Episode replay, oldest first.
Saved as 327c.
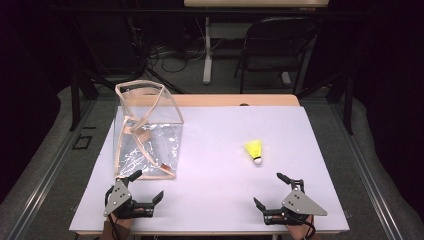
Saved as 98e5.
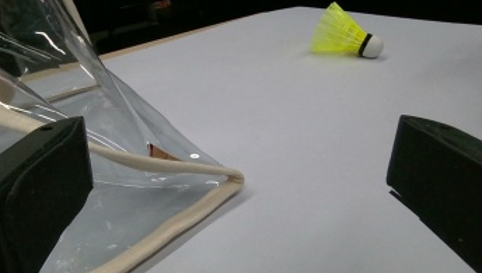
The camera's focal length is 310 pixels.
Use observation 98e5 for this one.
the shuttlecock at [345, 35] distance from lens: 15 inches
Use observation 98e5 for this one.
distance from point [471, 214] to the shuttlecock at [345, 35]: 14 inches
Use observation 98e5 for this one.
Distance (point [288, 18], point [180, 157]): 20 inches
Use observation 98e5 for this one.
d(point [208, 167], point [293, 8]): 25 inches
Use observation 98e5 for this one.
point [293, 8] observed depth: 28 inches
